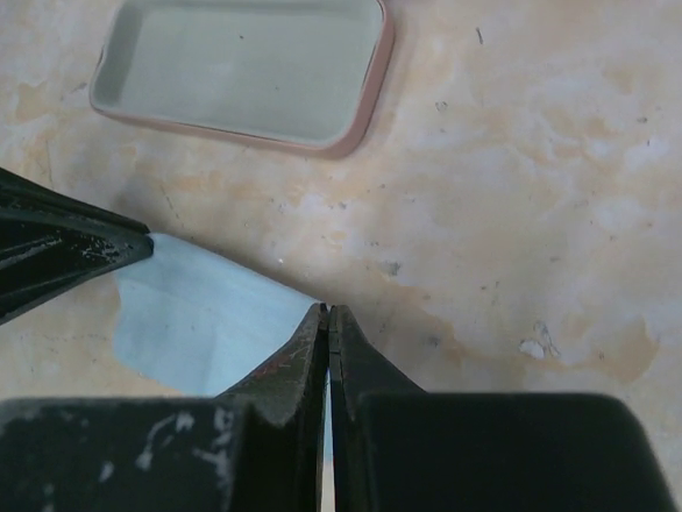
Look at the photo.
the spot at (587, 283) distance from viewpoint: 6 in
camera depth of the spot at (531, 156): 6 in
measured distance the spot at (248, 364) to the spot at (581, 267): 5 in
